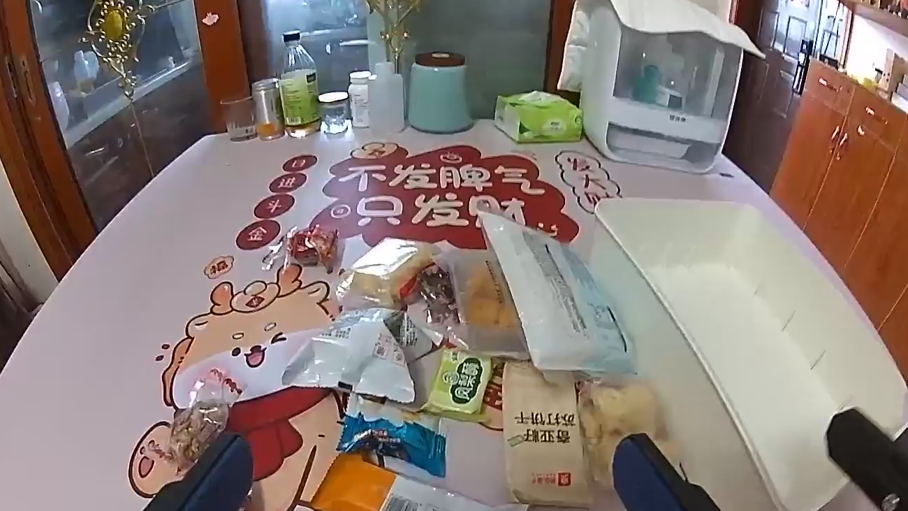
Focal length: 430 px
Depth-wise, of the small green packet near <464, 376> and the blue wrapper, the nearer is the blue wrapper.
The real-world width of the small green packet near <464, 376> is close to 3.7 cm.
